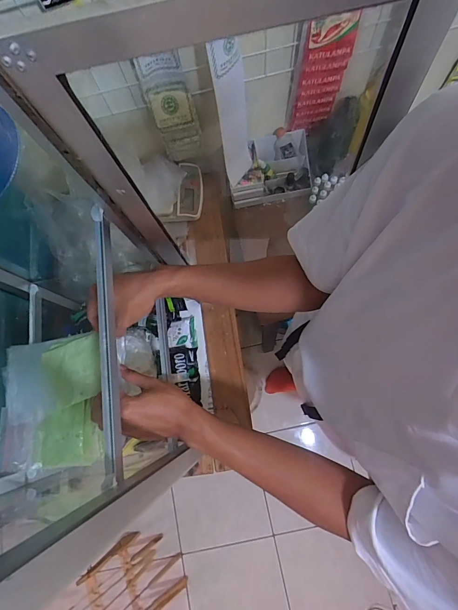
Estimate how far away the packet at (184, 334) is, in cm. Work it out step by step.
Endpoints: (190, 315), (190, 348)
Actual size ~ 7.6 cm
Apparent size = 348 - 315 = 33 px
Focal length ~ 340 px
Depth = focal length * actual size / apparent size = 340 * 7.6 / 33 = 78.3 cm
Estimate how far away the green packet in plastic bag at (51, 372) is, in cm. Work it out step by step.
Endpoints: (4, 387), (100, 369)
Actual size ~ 15.6 cm
Apparent size = sqrt((100 - 4)**2 + (387 - 369)**2) = 98 px
Depth = focal length * actual size / apparent size = 340 * 15.6 / 98 = 54.1 cm
